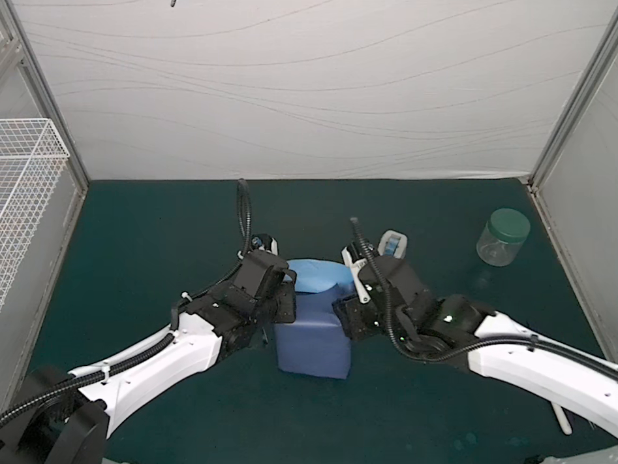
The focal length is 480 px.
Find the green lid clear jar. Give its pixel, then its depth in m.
(501, 242), 1.027 m
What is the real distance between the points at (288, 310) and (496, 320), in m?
0.333
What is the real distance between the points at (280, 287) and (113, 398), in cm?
28.4
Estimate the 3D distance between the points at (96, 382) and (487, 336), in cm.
42.2
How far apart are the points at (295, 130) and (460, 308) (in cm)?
67.1
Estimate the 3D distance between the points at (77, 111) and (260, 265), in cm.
71.1
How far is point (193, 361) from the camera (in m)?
0.561
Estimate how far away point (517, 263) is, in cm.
106.7
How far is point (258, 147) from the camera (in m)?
1.217
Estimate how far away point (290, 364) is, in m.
0.908
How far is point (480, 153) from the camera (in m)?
1.219
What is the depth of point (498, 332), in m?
0.545
